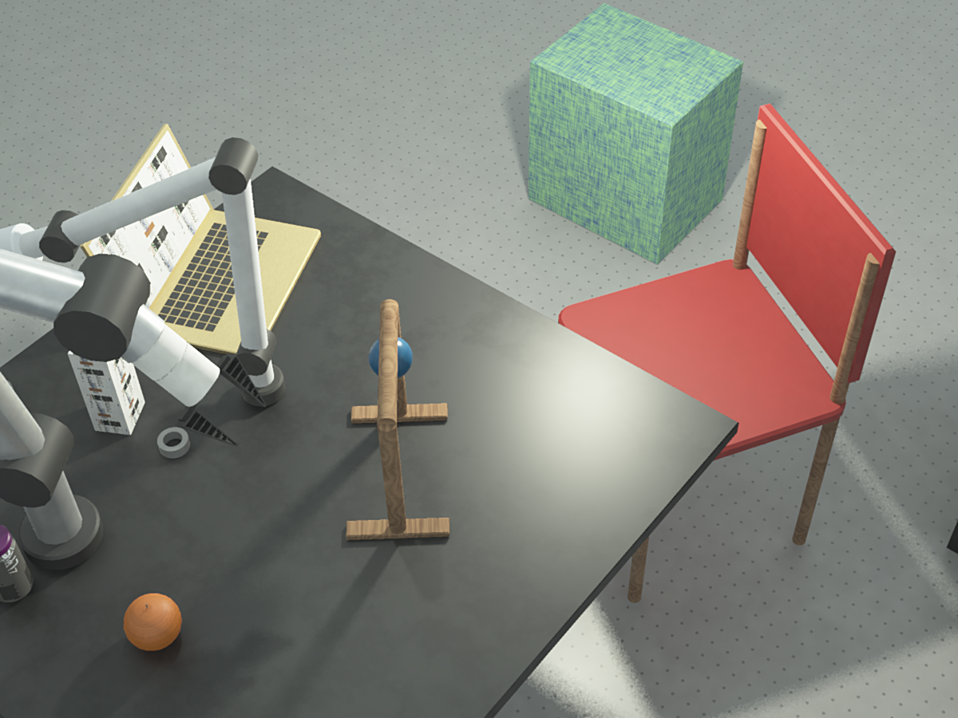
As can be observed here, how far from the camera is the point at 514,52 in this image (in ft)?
13.318

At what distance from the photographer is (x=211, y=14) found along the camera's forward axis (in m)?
4.214

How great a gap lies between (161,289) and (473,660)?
0.937 metres

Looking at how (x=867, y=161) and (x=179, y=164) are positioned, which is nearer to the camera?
(x=179, y=164)

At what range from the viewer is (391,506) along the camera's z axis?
208.7 cm

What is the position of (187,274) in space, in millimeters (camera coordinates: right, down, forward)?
(-533, -154, 2527)

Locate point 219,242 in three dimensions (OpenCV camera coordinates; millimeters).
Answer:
(-484, -219, 2584)

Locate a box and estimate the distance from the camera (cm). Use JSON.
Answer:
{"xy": [109, 393], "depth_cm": 221.8}

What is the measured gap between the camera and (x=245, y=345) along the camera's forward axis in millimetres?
2240

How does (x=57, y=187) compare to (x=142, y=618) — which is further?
(x=57, y=187)

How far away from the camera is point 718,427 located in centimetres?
228.4

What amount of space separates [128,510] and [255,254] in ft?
1.520

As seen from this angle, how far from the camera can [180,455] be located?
7.416ft

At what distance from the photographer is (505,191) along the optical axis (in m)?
3.650

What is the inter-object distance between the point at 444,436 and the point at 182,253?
25.52 inches

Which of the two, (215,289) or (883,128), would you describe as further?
(883,128)

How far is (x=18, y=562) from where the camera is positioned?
2.038 meters

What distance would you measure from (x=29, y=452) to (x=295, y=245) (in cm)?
76.7
